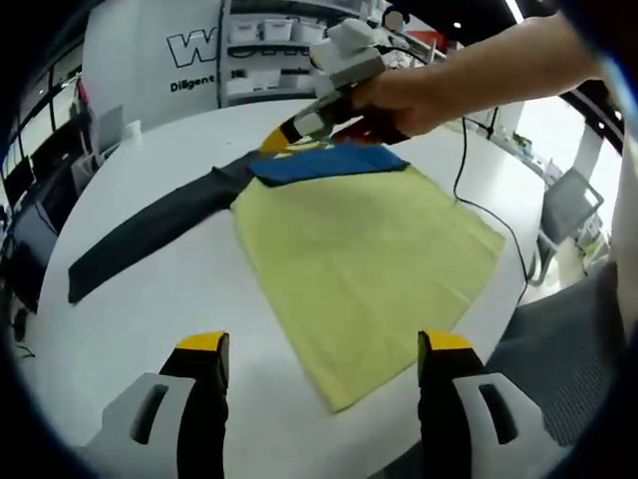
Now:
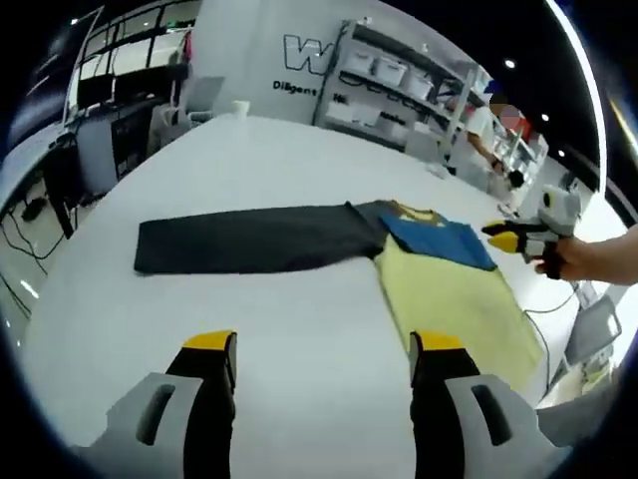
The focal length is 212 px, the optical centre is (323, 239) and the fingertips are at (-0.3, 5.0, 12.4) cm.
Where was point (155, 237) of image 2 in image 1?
[77, 270]
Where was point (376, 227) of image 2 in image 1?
[242, 176]
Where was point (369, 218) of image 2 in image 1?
[233, 172]
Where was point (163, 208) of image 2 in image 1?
[81, 247]
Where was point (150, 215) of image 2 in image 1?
[74, 258]
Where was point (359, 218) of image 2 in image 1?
[224, 176]
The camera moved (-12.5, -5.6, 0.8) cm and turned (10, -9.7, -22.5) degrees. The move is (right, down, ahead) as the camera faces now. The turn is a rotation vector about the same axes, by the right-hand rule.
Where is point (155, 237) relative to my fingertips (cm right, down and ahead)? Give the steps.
Same point in image 1: (77, 270)
Lens distortion: too large to triangulate
Depth ≈ 19.3 cm
Right of the camera ≈ -19.9 cm
Down from the camera ≈ -0.3 cm
Offset = (right, down, depth) - fingertips = (-19.9, -0.3, 19.3) - (-0.3, 5.0, 12.4) = (-19.6, -5.3, 6.9) cm
If I closed now, would that point be between the fingertips? no
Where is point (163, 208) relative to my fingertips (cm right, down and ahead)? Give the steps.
Same point in image 1: (81, 247)
Lens distortion: too large to triangulate
Depth ≈ 23.5 cm
Right of the camera ≈ -22.4 cm
Down from the camera ≈ -4.4 cm
Offset = (right, down, depth) - fingertips = (-22.4, -4.4, 23.5) - (-0.3, 5.0, 12.4) = (-22.1, -9.4, 11.1) cm
If I closed now, would that point be between the fingertips? no
